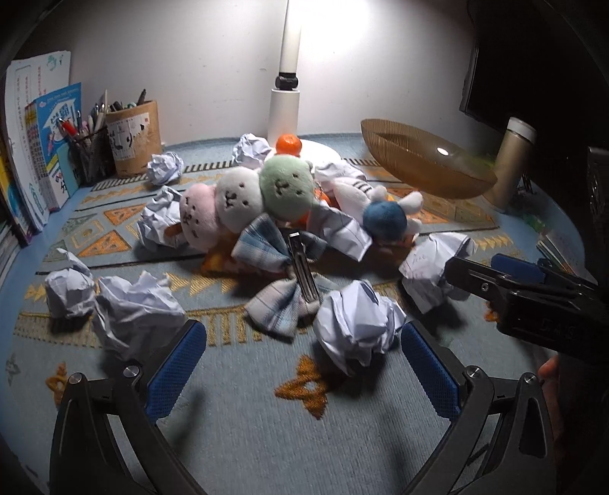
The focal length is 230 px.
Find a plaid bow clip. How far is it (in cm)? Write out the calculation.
Position in the image: (292, 298)
Edge pixels: (247, 313), (309, 233)
Size in pixels = √((309 − 247)² + (313 − 233)²) = 101 px
Real size ≈ 7.2 cm
Distance from the camera = focal length × real size ÷ size in pixels = 230 × 7.2 ÷ 101 = 16.4 cm
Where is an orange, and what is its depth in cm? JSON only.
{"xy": [288, 143], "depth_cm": 31.0}
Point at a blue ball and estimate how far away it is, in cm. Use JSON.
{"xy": [385, 222], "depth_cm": 17.6}
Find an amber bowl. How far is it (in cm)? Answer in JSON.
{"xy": [423, 160], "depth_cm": 25.6}
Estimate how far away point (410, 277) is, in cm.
16.5
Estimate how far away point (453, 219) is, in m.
0.293
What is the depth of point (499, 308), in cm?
8.9
